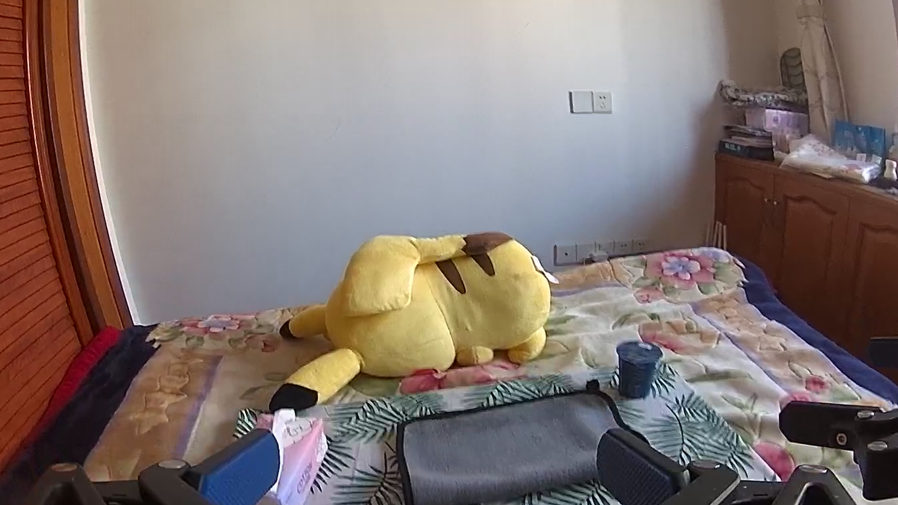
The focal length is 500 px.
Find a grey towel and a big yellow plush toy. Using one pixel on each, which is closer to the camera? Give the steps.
Grey towel: pixel (512, 450), depth ≈ 58.2 cm
Big yellow plush toy: pixel (412, 304), depth ≈ 78.9 cm
Depths: 58.2 < 78.9
Closer to the camera: grey towel
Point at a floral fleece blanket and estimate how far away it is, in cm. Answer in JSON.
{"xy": [734, 363], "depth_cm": 74.9}
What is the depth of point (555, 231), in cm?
185.1
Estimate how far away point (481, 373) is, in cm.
81.2
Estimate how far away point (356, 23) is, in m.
1.48
